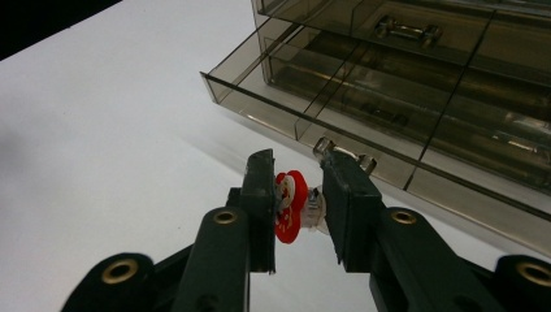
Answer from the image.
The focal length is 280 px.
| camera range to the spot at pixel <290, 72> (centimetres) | 24 |
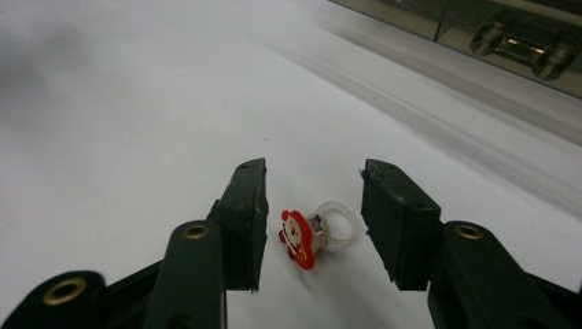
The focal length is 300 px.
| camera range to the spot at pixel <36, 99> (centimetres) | 21 |
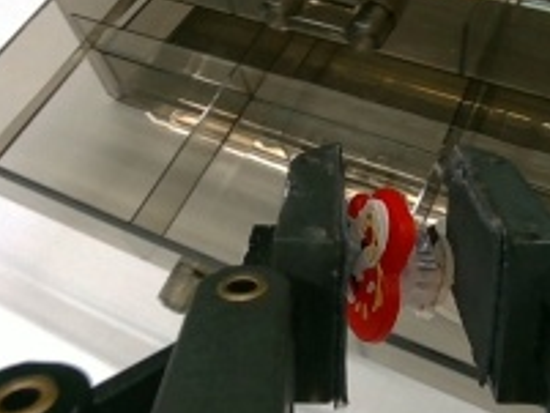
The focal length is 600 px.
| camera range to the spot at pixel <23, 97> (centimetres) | 21 |
